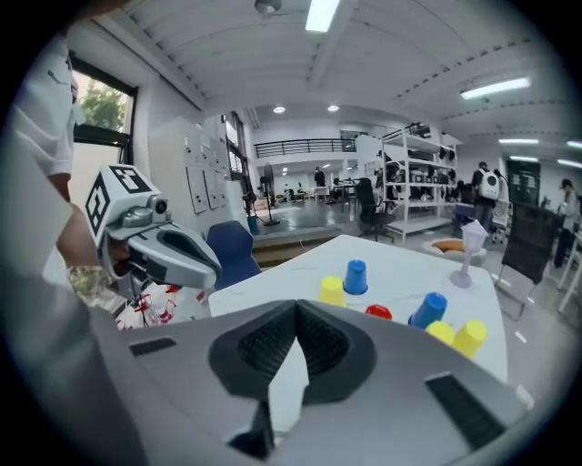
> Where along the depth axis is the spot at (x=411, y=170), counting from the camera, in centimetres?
Approx. 203 cm.
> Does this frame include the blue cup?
Yes.
